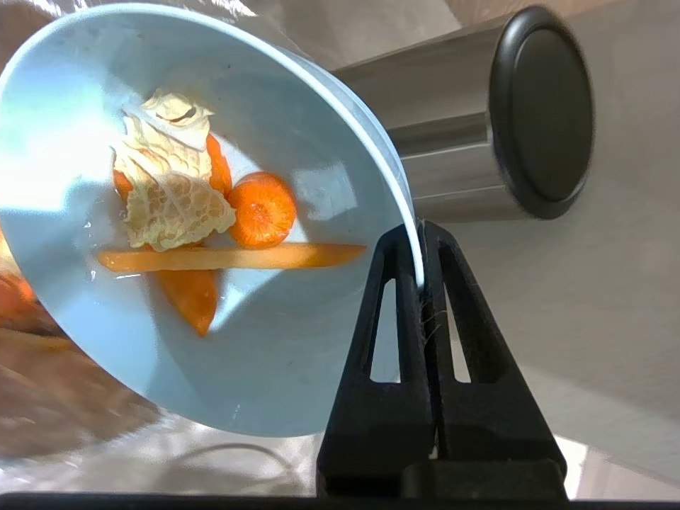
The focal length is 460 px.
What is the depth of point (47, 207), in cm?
14.0
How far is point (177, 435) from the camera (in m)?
0.524
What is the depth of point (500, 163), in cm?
40.2
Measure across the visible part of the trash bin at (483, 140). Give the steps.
Actual size ≈ 19.1 cm
Edges: (449, 35), (508, 217)
Size in pixels = √((508 − 449)² + (217 − 35)²) = 191 px
